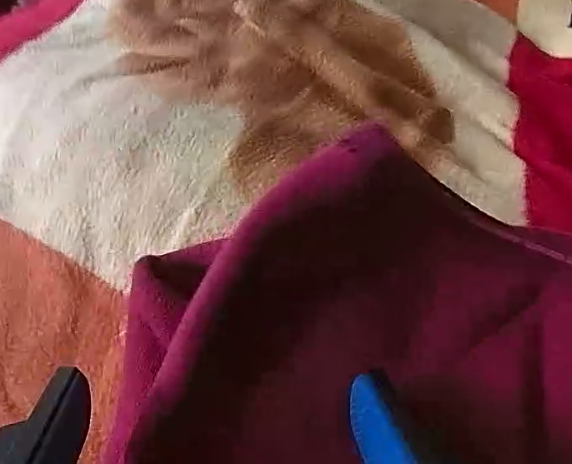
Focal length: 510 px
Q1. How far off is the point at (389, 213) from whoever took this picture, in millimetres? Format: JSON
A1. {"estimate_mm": 138}

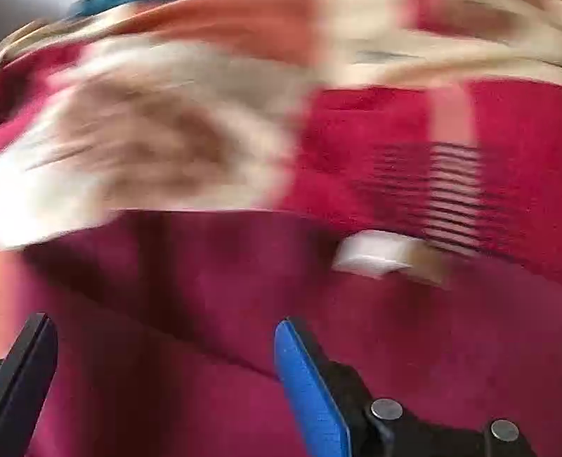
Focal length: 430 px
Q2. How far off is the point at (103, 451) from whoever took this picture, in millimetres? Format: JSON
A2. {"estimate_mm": 172}

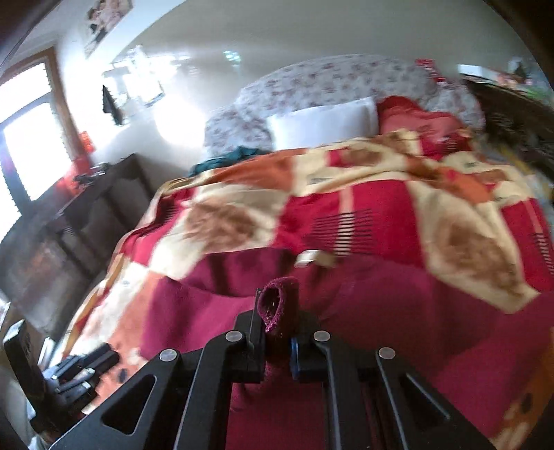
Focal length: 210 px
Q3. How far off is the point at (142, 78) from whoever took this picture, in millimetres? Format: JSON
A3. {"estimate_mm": 986}

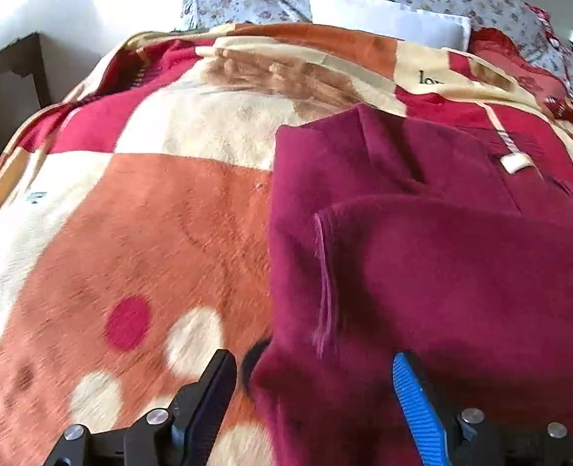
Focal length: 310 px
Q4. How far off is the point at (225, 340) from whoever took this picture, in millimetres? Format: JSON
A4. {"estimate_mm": 146}

